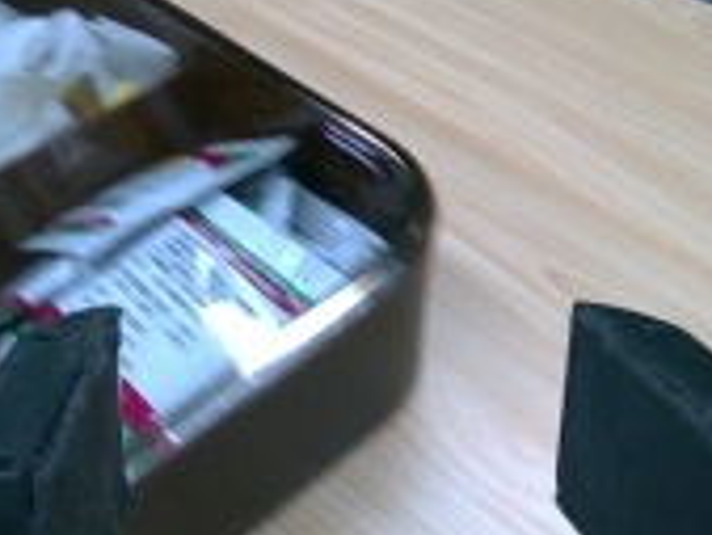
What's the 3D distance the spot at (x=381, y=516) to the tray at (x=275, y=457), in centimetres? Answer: About 4.1 cm
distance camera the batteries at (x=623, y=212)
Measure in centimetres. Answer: This photo doesn't show any batteries.
